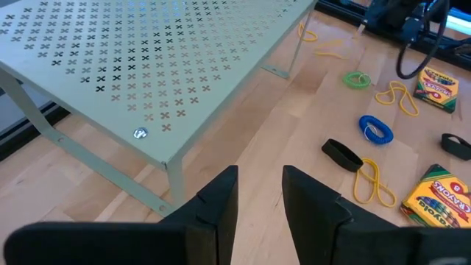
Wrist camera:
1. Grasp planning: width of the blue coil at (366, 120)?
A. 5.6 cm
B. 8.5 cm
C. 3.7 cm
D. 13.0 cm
A. 5.6 cm
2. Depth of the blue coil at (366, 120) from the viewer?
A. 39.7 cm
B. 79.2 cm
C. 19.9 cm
A. 39.7 cm
